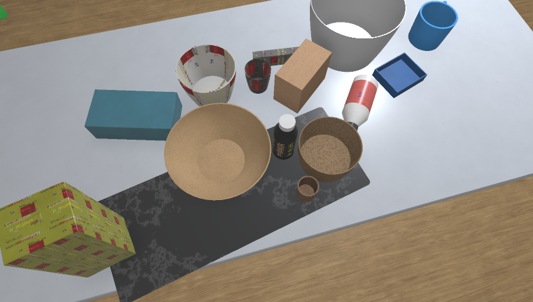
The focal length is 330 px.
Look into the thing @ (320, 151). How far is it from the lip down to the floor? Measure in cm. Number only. 6
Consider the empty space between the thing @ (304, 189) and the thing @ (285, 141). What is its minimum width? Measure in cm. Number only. 6
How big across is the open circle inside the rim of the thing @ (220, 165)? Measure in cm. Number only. 20
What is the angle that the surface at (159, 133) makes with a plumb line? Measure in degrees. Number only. 0
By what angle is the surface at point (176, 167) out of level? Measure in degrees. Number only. 51
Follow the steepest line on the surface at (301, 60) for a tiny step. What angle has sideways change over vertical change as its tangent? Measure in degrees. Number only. 90
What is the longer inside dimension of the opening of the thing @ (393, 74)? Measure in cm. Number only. 9
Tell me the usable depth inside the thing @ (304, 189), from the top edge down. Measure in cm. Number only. 4
